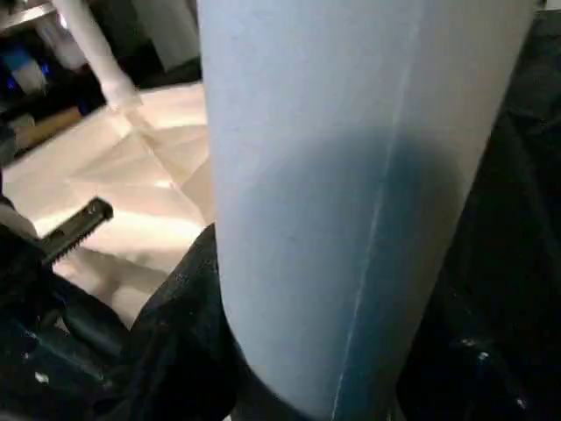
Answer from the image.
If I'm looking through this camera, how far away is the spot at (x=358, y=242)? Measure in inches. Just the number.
2.0
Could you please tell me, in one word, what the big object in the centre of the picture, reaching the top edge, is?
Cup
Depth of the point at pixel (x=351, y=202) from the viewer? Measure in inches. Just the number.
1.9
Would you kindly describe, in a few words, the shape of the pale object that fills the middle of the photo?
A tapered cylinder
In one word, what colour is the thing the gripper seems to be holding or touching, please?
White
